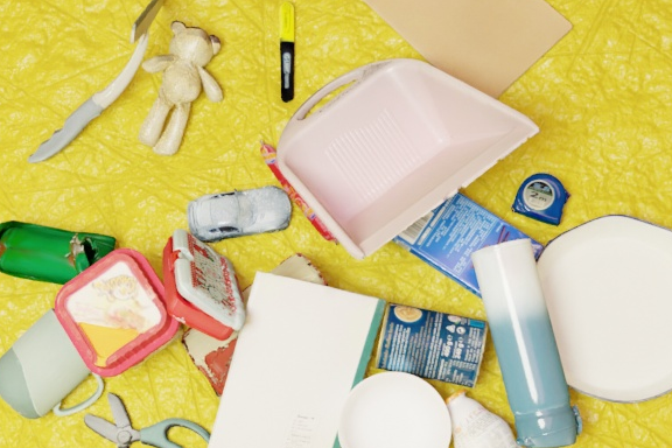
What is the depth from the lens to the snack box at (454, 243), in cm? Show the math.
Edges: (394, 238), (479, 294)
True size across the view ≈ 11.4 cm
Size in pixels = √((479 - 394)² + (294 - 238)²) = 102 px
Focal length ≈ 1070 px
Distance = focal length × true size / size in pixels = 1070 × 11.4 / 102 = 119.6 cm
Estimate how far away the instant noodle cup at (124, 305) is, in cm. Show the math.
Edges: (70, 341), (161, 282)
True size across the view ≈ 12.0 cm
Size in pixels = √((161 - 70)² + (341 - 282)²) = 108 px
Distance = focal length × true size / size in pixels = 1070 × 12.0 / 108 = 118.9 cm
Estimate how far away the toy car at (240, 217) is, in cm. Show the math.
Edges: (187, 222), (292, 205)
True size across the view ≈ 12.2 cm
Size in pixels = √((292 - 187)² + (222 - 205)²) = 106 px
Distance = focal length × true size / size in pixels = 1070 × 12.2 / 106 = 123.2 cm
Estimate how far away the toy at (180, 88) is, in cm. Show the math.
Edges: (179, 21), (173, 155)
True size across the view ≈ 15.8 cm
Size in pixels = √((179 - 173)² + (155 - 21)²) = 134 px
Distance = focal length × true size / size in pixels = 1070 × 15.8 / 134 = 126.2 cm
